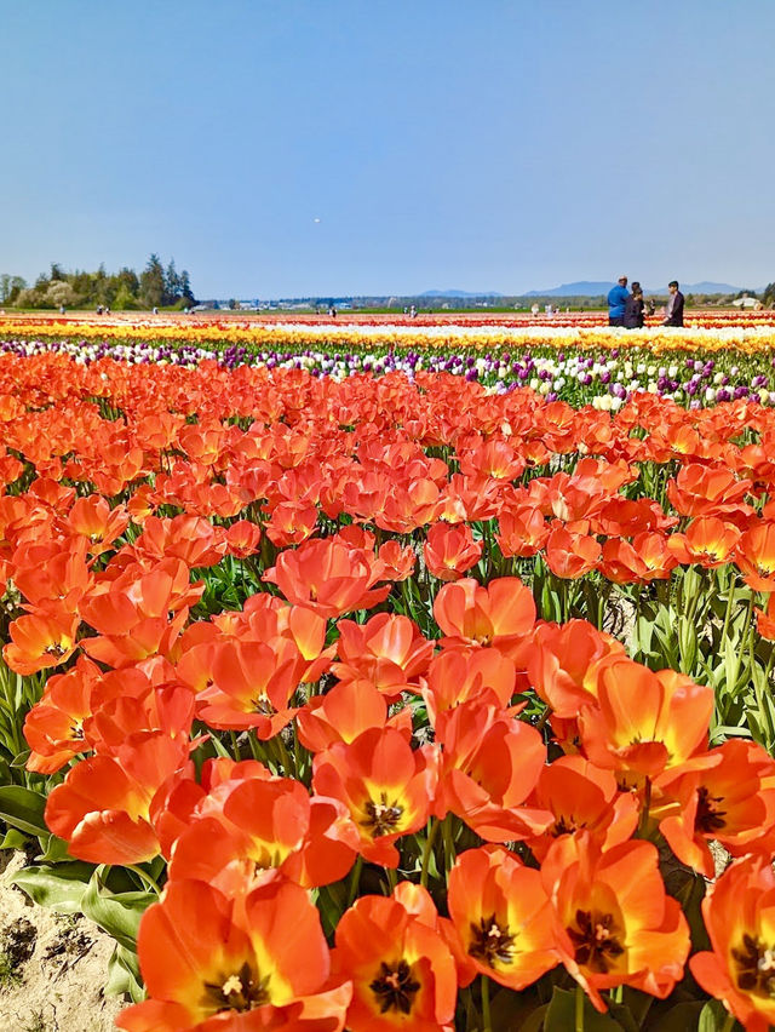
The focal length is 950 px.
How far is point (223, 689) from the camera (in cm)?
60.9
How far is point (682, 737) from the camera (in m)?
0.544
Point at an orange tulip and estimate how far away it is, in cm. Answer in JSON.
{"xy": [264, 837], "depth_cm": 48.4}
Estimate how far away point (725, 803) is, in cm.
52.2
